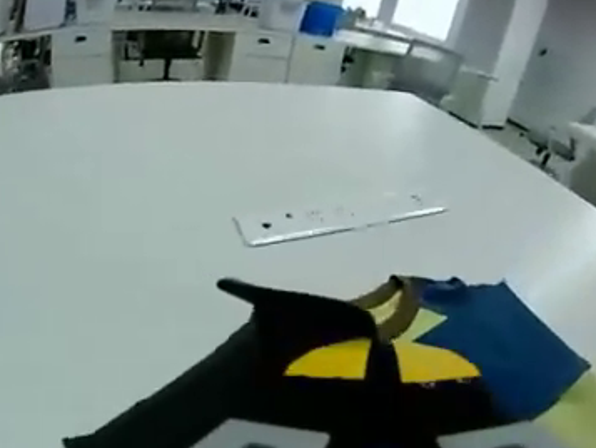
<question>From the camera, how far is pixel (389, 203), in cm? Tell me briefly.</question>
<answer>From the lens, pixel (389, 203) is about 47.1 cm away.</answer>
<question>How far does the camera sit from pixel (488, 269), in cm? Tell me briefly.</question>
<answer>Relative to the camera, pixel (488, 269) sits at a depth of 37.3 cm.</answer>
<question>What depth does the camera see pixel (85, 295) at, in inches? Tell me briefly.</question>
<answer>From the lens, pixel (85, 295) is about 10.6 in away.</answer>
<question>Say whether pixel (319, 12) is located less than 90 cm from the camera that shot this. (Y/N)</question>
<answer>N</answer>
